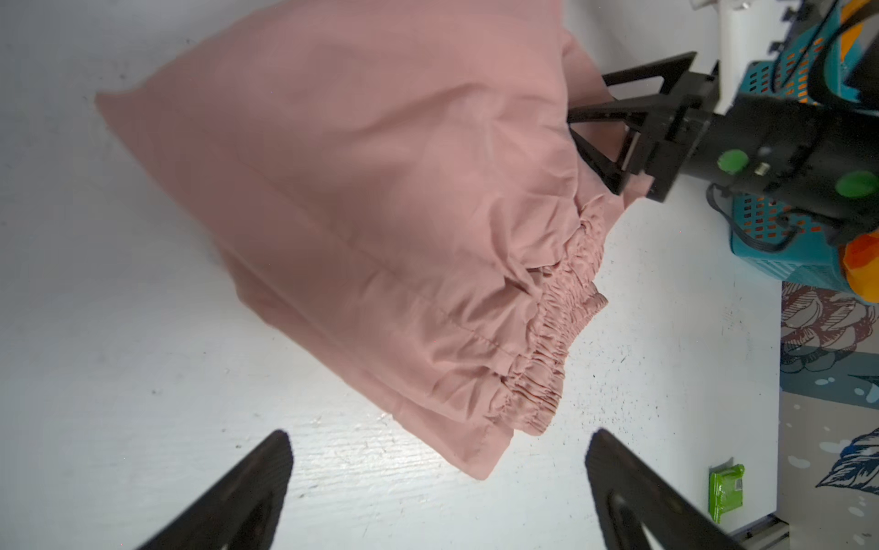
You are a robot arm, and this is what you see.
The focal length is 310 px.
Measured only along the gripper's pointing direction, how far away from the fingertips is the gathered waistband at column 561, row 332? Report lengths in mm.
133

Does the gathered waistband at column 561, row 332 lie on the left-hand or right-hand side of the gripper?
right

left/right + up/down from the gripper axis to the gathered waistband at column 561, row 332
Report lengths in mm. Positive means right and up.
(99, -63)

